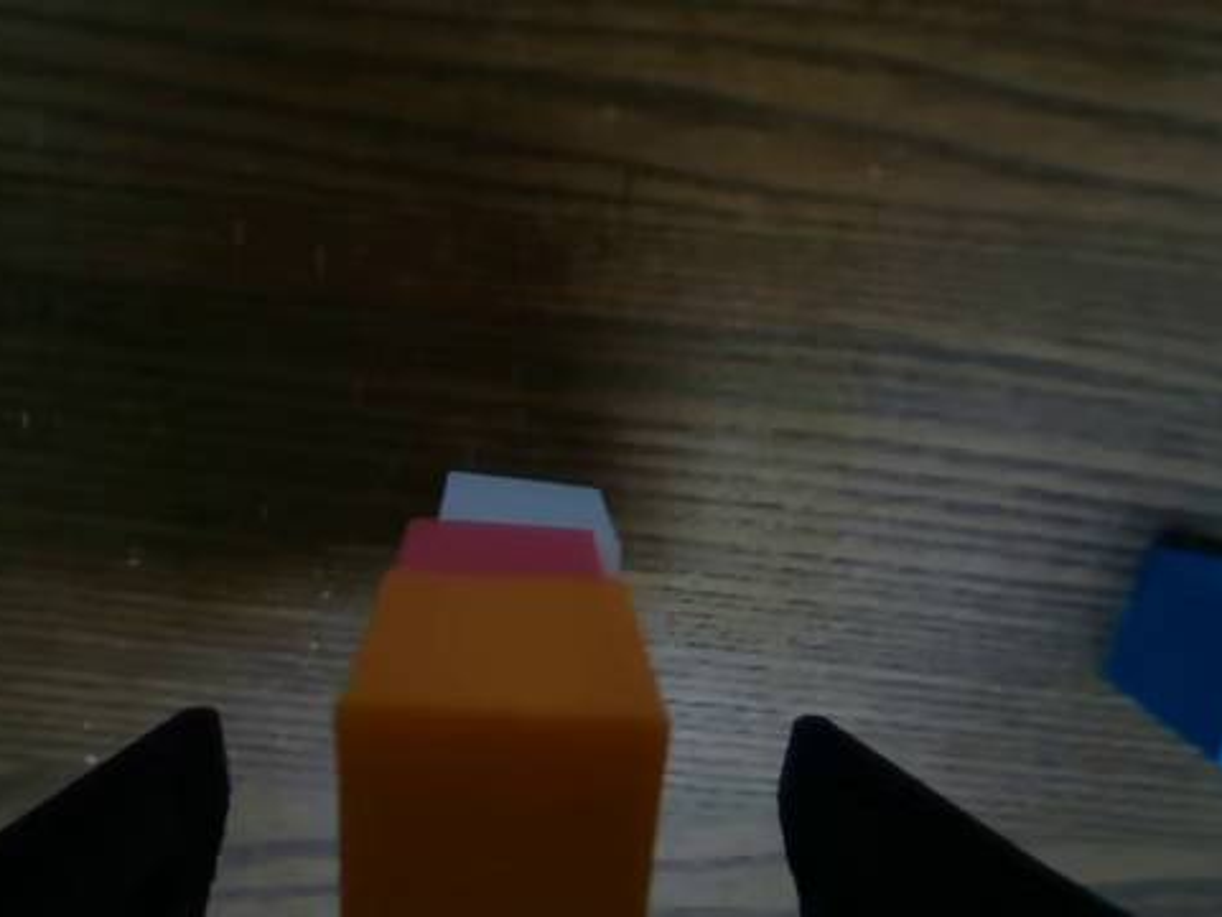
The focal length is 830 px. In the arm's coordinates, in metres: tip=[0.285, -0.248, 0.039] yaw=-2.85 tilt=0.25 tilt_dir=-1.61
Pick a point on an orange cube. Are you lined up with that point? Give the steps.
Orange cube: at (500, 762)
Spot straight below the gripper: (491, 601)
Gap right in the picture ≈ 0.001 m
Gap up in the picture ≈ 0.021 m (measured parallel to the ground, though from here the point appears below the landing spot)
Picture right, in the arm's axes = (cos(yaw), sin(yaw)) = (cos(-2.85), sin(-2.85)) = (-0.958, -0.287)
Picture up, in the arm's axes = (-sin(yaw), cos(yaw)) = (0.287, -0.958)
Move = gap right × picture right + gap up × picture up = 0.001 × (-0.958, -0.287) + 0.021 × (0.287, -0.958) = (0.005, -0.020) m
Goal = tip + move = (0.285, -0.248) + (0.005, -0.020) = (0.290, -0.268) m
Length of the move = √(0.005² + (-0.020)²) = 0.021 m
Lined up (within 0.02 m)? 0.021 ≥ 0.02, so no
